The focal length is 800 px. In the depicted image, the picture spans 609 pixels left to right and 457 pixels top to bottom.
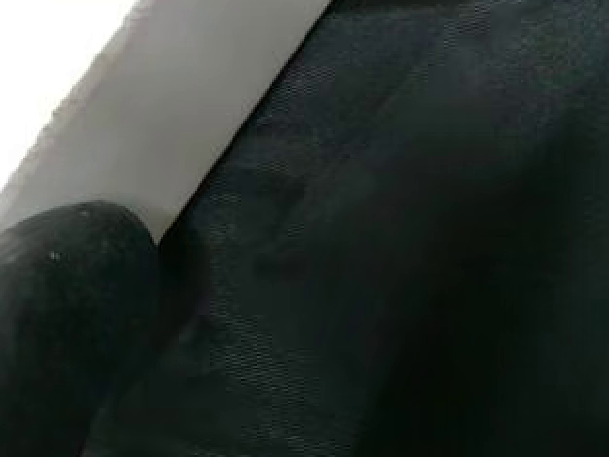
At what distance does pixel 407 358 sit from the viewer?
9.7 centimetres

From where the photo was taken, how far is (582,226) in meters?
0.091

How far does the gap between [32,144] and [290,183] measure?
1.31 inches

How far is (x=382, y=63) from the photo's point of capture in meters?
0.102

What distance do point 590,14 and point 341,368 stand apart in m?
0.053

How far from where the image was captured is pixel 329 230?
0.101 m

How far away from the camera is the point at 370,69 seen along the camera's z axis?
0.102 meters

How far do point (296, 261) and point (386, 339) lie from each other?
15mm

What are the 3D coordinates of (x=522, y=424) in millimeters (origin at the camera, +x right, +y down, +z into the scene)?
(25, 22, 91)

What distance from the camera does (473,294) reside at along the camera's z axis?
0.095 metres

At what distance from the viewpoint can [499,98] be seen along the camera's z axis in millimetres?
96

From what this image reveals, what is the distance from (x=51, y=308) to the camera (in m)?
0.072

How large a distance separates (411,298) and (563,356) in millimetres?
19

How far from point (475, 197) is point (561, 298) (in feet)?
0.051

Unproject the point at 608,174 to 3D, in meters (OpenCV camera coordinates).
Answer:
(0.035, -0.006, 0.090)

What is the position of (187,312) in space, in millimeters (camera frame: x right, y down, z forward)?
(-15, 11, 103)

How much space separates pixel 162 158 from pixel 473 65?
0.133ft

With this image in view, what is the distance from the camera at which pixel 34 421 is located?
66 mm
